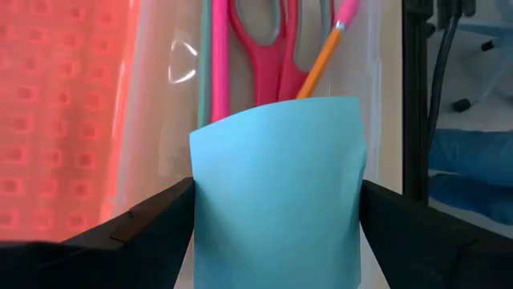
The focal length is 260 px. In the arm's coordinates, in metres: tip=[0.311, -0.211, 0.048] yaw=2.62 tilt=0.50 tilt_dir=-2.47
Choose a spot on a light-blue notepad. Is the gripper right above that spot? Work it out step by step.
Light-blue notepad: pixel (276, 193)
Spot straight below the gripper: (282, 192)
Offset right in the image ~ -0.009 m
Offset up in the image ~ 0.001 m
Image right, in the arm's axes = (cos(yaw), sin(yaw)) = (cos(2.62), sin(2.62)) = (-0.867, 0.498)
Image up, in the arm's axes = (-sin(yaw), cos(yaw)) = (-0.498, -0.867)
Move = offset right * image right + offset up * image up = -0.009 * (-0.867, 0.498) + 0.001 * (-0.498, -0.867) = (0.007, -0.005) m
Target = tip + move = (0.311, -0.211) + (0.007, -0.005) = (0.318, -0.216) m
Length of the move = sqrt(0.007**2 + (-0.005)**2) = 0.009 m
Lined up (within 0.02 m)? 0.009 < 0.02, so yes
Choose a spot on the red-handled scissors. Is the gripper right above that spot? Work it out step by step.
Red-handled scissors: pixel (276, 40)
Spot straight below the gripper: (282, 192)
Offset right in the image ~ 0.011 m, ignoring height (the point only appears left of the landing spot because of the viewpoint)
Offset up in the image ~ 0.094 m
Image right, in the arm's axes = (cos(yaw), sin(yaw)) = (cos(2.62), sin(2.62)) = (-0.867, 0.498)
Image up, in the arm's axes = (-sin(yaw), cos(yaw)) = (-0.498, -0.867)
Move = offset right * image right + offset up * image up = 0.011 * (-0.867, 0.498) + 0.094 * (-0.498, -0.867) = (-0.056, -0.076) m
Target = tip + move = (0.311, -0.211) + (-0.056, -0.076) = (0.255, -0.287) m
Length of the move = sqrt((-0.056)**2 + (-0.076)**2) = 0.094 m
Lined up (within 0.02 m)? 0.094 >= 0.02, so no
